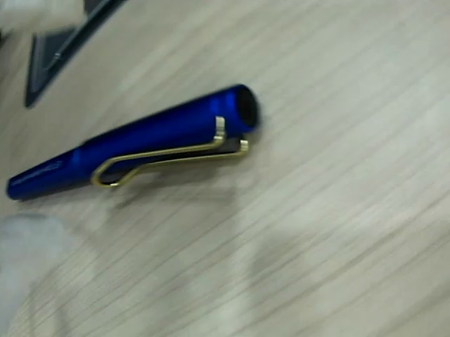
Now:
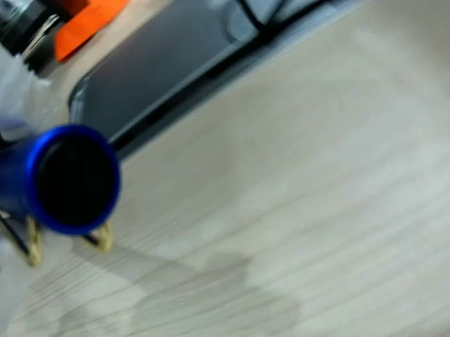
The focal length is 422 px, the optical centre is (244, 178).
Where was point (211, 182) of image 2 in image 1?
[157, 20]
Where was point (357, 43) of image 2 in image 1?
out of view
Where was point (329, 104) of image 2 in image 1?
out of view
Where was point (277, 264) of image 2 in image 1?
[217, 51]
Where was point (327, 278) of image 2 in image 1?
[262, 44]
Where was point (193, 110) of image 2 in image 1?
out of view
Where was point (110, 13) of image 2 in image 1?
out of view
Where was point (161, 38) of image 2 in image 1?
out of view
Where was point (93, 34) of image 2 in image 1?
out of view
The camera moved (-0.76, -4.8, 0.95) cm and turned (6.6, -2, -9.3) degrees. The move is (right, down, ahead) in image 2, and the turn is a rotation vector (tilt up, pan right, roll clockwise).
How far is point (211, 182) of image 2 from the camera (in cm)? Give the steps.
Match in image 1: (157, 20)
Lens distortion: too large to triangulate
Depth by eye ≈ 14.2 cm
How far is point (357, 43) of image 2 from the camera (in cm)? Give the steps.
Match in image 1: out of view, so can't triangulate
Depth by eye ≈ 13.6 cm
